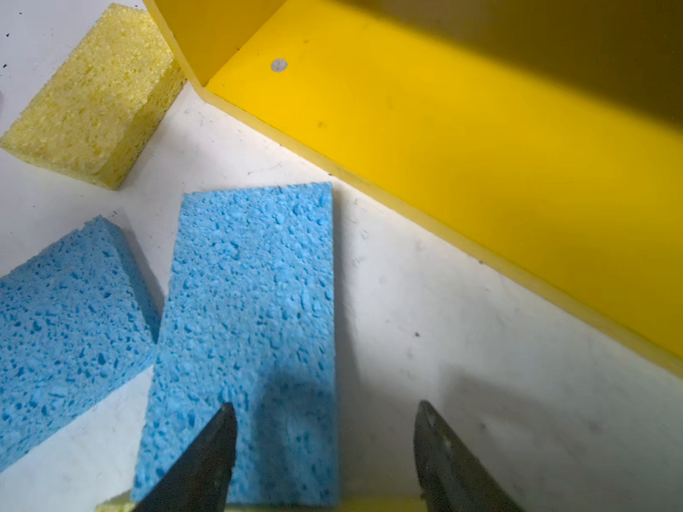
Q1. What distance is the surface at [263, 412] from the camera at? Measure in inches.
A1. Somewhere near 4.2 inches.

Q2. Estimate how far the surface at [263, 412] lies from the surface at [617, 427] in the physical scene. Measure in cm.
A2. Estimated: 13.4 centimetres.

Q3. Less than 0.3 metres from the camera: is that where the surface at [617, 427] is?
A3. Yes.

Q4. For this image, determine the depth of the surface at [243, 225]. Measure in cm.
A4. 13.3 centimetres or so.

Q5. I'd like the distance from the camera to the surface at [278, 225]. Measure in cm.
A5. Depth: 13.2 centimetres.

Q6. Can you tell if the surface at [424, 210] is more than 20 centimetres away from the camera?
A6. No.

